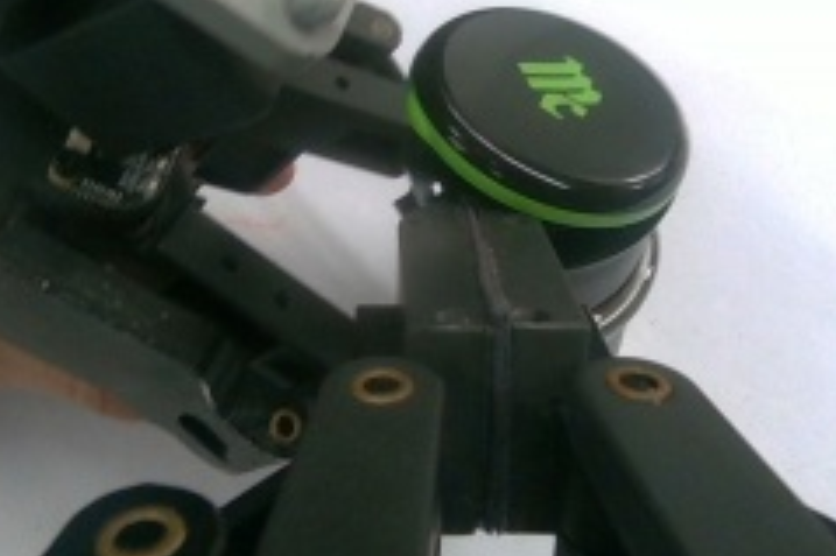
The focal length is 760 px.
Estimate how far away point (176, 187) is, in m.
0.09
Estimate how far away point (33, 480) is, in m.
0.20
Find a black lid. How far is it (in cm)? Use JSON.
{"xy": [582, 155], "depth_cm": 12.5}
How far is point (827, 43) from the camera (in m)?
0.25
